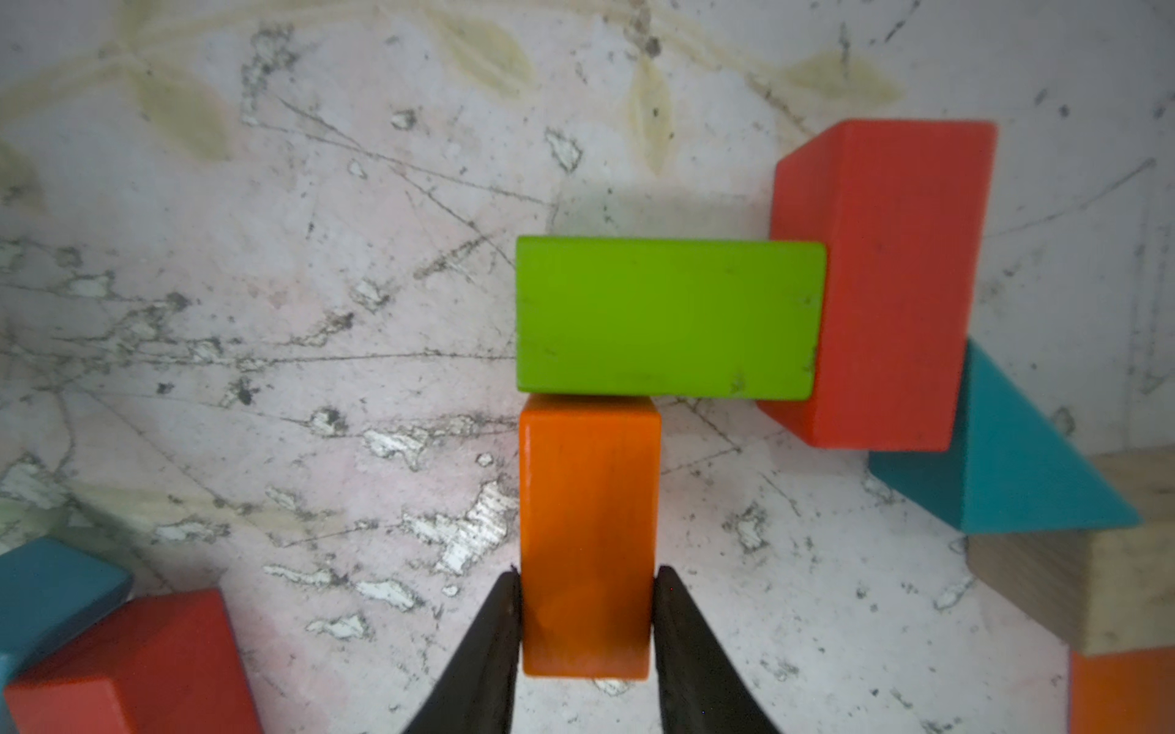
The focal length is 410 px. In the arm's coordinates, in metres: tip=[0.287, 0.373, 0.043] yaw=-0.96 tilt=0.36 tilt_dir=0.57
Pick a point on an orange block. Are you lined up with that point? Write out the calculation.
Orange block: pixel (588, 508)
Spot straight below the gripper: (584, 596)
Error right in the image ≈ 0.000 m
Error up in the image ≈ 0.022 m
Image right, in the arm's axes = (cos(yaw), sin(yaw)) = (cos(-0.96), sin(-0.96)) = (0.574, -0.819)
Image up, in the arm's axes = (-sin(yaw), cos(yaw)) = (0.819, 0.574)
Move = error right × image right + error up × image up = 0.000 × (0.574, -0.819) + 0.022 × (0.819, 0.574) = (0.018, 0.013) m
Goal = tip + move = (0.287, 0.373) + (0.018, 0.013) = (0.305, 0.386) m
Distance to move = √(0.018² + 0.013²) = 0.022 m
Lined up (within 0.02 m)? 0.022 ≥ 0.02, so no
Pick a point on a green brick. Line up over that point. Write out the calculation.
Green brick: pixel (667, 318)
Spot straight below the gripper: (584, 596)
Error right in the image ≈ 0.016 m
Error up in the image ≈ 0.060 m
Image right, in the arm's axes = (cos(yaw), sin(yaw)) = (cos(-0.96), sin(-0.96)) = (0.574, -0.819)
Image up, in the arm's axes = (-sin(yaw), cos(yaw)) = (0.819, 0.574)
Move = error right × image right + error up × image up = 0.016 × (0.574, -0.819) + 0.060 × (0.819, 0.574) = (0.058, 0.021) m
Goal = tip + move = (0.287, 0.373) + (0.058, 0.021) = (0.345, 0.394) m
Distance to move = √(0.058² + 0.021²) = 0.062 m
Lined up already (within 0.02 m)? 0.062 ≥ 0.02, so no
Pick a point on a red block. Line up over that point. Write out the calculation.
Red block: pixel (883, 286)
Spot straight below the gripper: (584, 596)
Error right in the image ≈ 0.058 m
Error up in the image ≈ 0.065 m
Image right, in the arm's axes = (cos(yaw), sin(yaw)) = (cos(-0.96), sin(-0.96)) = (0.574, -0.819)
Image up, in the arm's axes = (-sin(yaw), cos(yaw)) = (0.819, 0.574)
Move = error right × image right + error up × image up = 0.058 × (0.574, -0.819) + 0.065 × (0.819, 0.574) = (0.087, -0.010) m
Goal = tip + move = (0.287, 0.373) + (0.087, -0.010) = (0.374, 0.363) m
Distance to move = √(0.087² + (-0.010)²) = 0.088 m
Lined up already (within 0.02 m)? 0.088 ≥ 0.02, so no
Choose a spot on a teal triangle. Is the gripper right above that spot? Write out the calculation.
Teal triangle: pixel (1010, 470)
Spot straight below the gripper: (584, 596)
Error right in the image ≈ 0.087 m
Error up in the image ≈ 0.030 m
Image right, in the arm's axes = (cos(yaw), sin(yaw)) = (cos(-0.96), sin(-0.96)) = (0.574, -0.819)
Image up, in the arm's axes = (-sin(yaw), cos(yaw)) = (0.819, 0.574)
Move = error right × image right + error up × image up = 0.087 × (0.574, -0.819) + 0.030 × (0.819, 0.574) = (0.075, -0.054) m
Goal = tip + move = (0.287, 0.373) + (0.075, -0.054) = (0.362, 0.319) m
Distance to move = √(0.075² + (-0.054)²) = 0.092 m
Lined up (within 0.02 m)? 0.092 ≥ 0.02, so no
